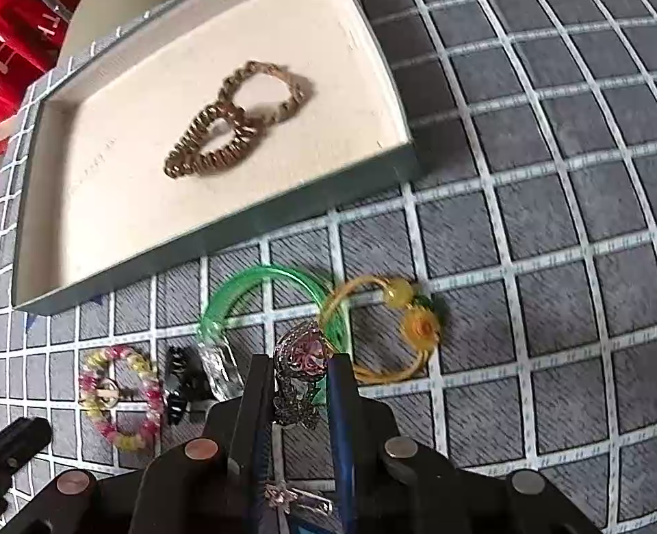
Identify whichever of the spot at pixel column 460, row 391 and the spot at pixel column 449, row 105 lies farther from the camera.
the spot at pixel column 449, row 105
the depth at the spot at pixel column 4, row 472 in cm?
14.0 centimetres
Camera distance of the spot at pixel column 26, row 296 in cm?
25.7 centimetres
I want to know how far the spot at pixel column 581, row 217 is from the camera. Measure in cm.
17.0 centimetres
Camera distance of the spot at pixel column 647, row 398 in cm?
14.0 centimetres
